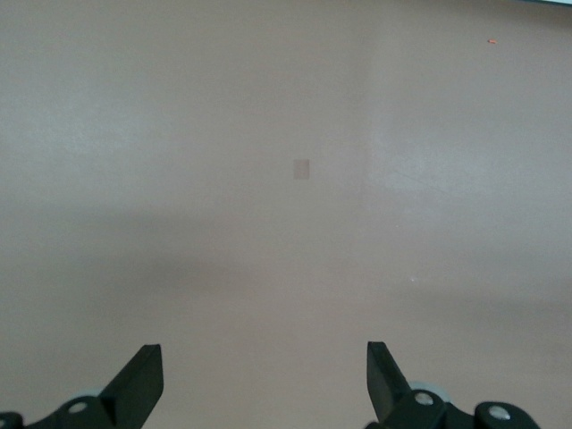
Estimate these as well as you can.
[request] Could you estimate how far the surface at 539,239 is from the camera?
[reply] 53.6 cm
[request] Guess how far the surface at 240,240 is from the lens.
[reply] 53.2 cm
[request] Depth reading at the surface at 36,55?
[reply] 50.1 cm
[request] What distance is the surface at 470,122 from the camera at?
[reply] 51.7 cm
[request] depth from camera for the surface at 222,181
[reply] 52.2 cm
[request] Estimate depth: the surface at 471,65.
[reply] 50.8 cm
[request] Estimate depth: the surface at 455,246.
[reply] 53.6 cm
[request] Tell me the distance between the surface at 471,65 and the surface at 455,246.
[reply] 27.1 cm
